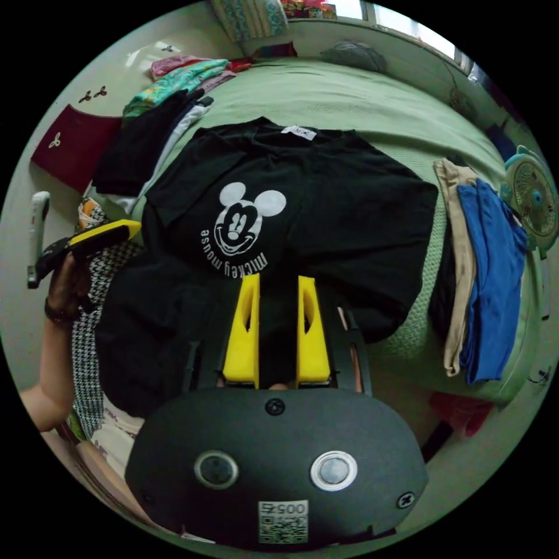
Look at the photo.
Q1. What's the distance to the point at (340, 223) from the camera position, in centimeters? Digits only.
A1. 19.3

Q2. camera to the point at (247, 233) distance pls
(in centimeters) Digits only.
A2. 21.4

Q3. between the point at (172, 247) and the point at (279, 208) which is further from camera
A3. point at (172, 247)

Q4. How far away from the viewer does the point at (255, 236) sit, in centimeters? Digits only.
A4. 21.1

Q5. What depth would a depth sensor at the camera report for the point at (234, 176), in centimeters? Digits only.
A5. 23.0

